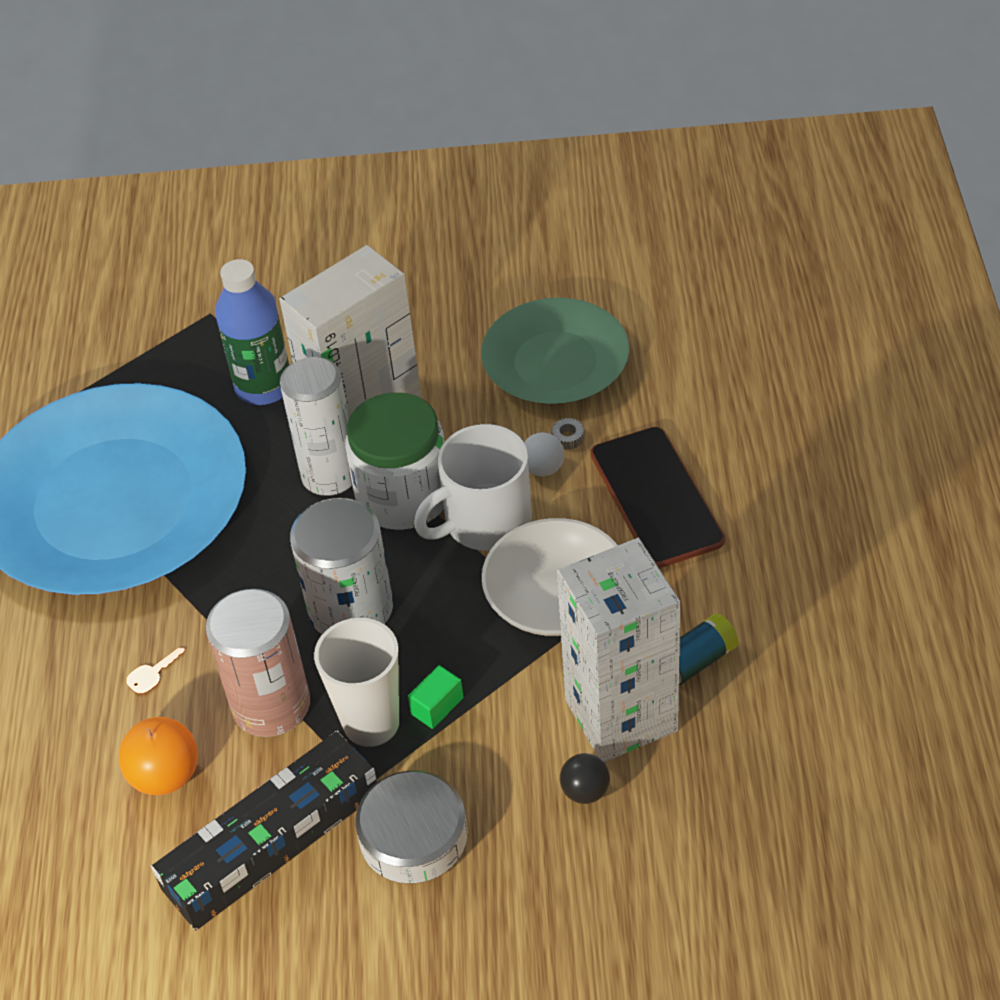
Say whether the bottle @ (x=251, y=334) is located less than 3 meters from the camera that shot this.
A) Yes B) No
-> A
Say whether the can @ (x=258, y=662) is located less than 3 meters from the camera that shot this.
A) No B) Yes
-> B
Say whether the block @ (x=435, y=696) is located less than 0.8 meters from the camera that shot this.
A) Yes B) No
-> B
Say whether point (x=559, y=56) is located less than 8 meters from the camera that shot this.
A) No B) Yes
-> B
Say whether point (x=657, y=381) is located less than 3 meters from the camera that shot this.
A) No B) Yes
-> B
